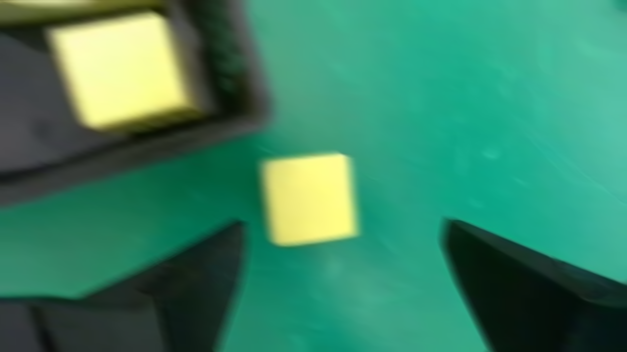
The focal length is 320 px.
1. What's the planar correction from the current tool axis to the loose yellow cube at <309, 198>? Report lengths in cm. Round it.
left: 1 centimeter / up: 2 centimeters
